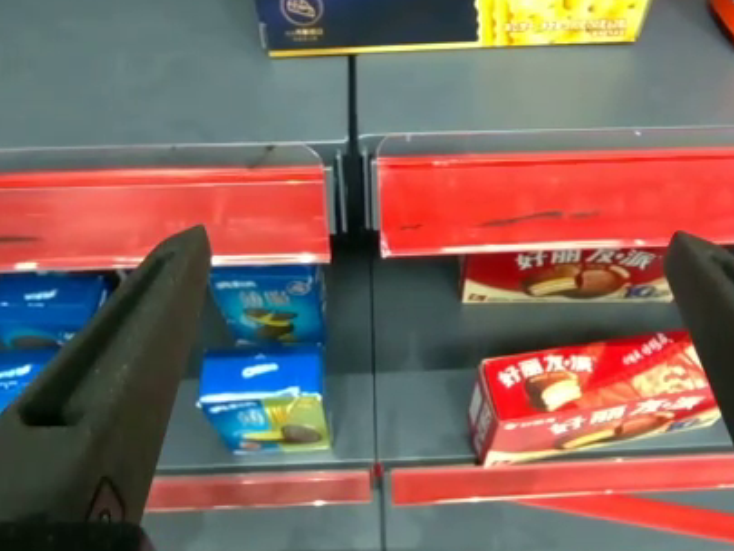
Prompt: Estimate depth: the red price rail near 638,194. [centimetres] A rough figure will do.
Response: 22 centimetres.

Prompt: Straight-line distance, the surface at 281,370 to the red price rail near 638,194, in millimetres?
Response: 313 millimetres.

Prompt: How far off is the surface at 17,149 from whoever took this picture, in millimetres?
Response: 225 millimetres.

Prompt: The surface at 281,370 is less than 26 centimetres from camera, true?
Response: Nope.

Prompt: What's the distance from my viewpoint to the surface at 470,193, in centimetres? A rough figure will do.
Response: 22 centimetres.

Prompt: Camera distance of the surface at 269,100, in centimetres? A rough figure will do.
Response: 23 centimetres.

